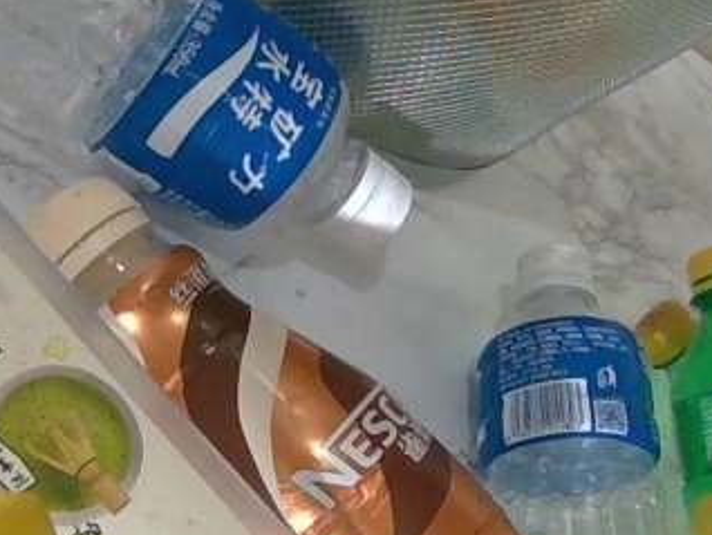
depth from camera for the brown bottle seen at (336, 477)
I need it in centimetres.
21 cm

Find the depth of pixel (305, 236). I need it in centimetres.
31 cm

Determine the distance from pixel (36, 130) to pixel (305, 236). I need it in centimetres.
9 cm

